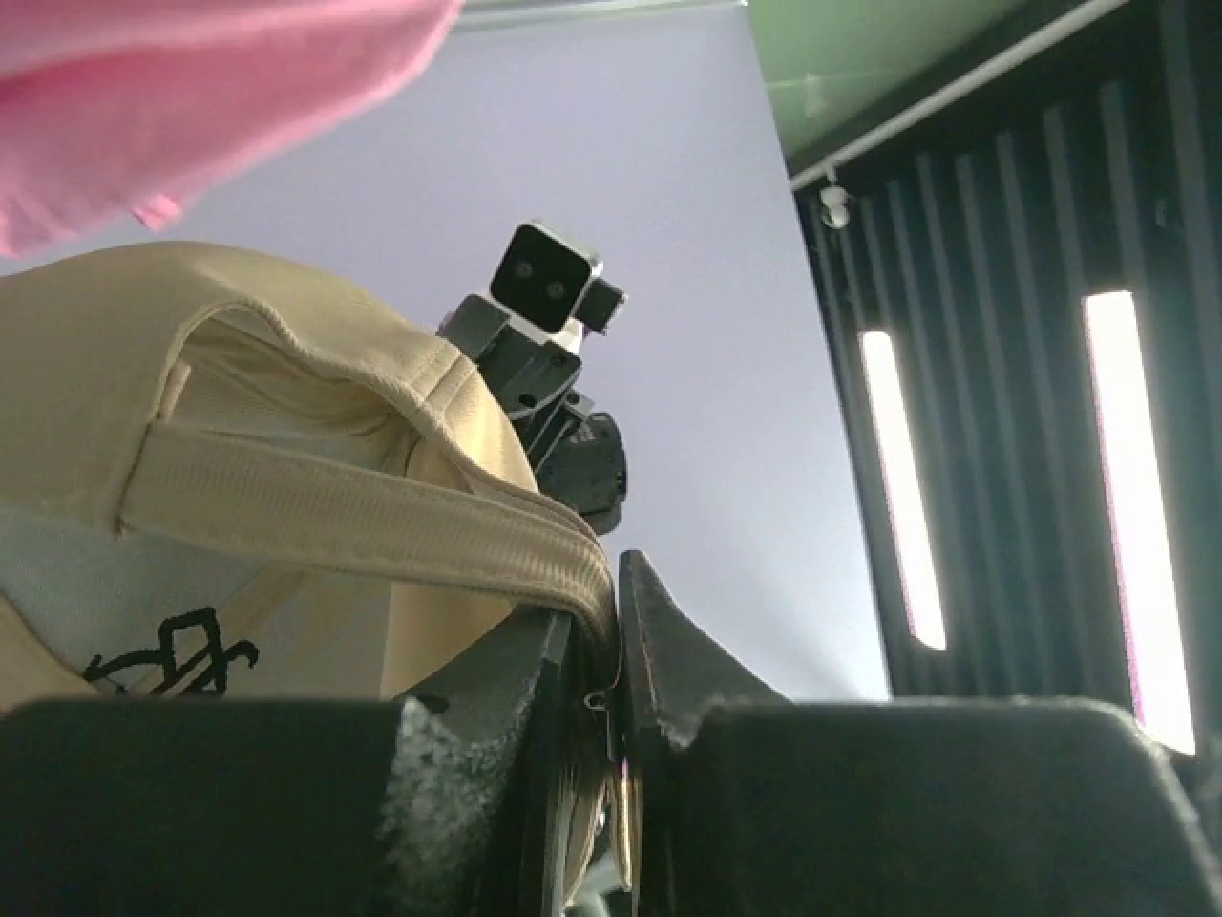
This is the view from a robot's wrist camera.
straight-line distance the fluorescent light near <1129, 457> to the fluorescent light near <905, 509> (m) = 0.83
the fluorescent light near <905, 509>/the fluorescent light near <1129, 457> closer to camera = fluorescent light near <1129, 457>
